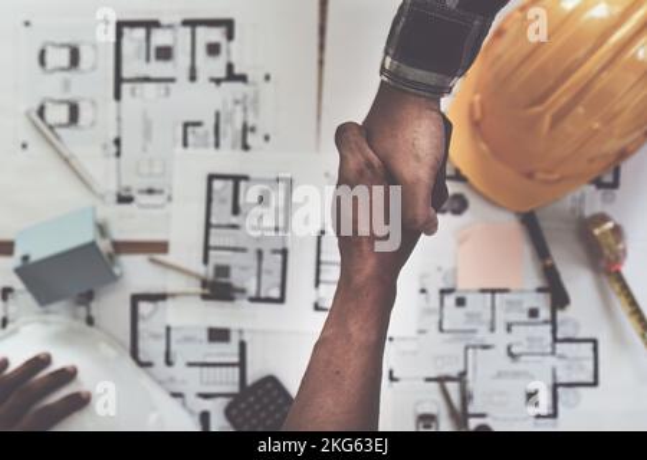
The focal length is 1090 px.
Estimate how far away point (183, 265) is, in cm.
129.5
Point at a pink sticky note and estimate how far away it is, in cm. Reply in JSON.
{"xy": [491, 256], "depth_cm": 130.3}
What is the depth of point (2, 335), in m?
1.276
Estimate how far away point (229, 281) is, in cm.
129.6
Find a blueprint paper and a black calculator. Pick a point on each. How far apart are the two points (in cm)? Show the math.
Blueprint paper: pixel (263, 259), depth ≈ 129.4 cm
Black calculator: pixel (259, 406), depth ≈ 129.2 cm
Gap across the image ≈ 17.4 cm
Depth gap = 129.4 - 129.2 = 0.2 cm
Total distance = √(gap across the image² + depth gap²) = √(17.4² + 0.2²) = 17.4 cm
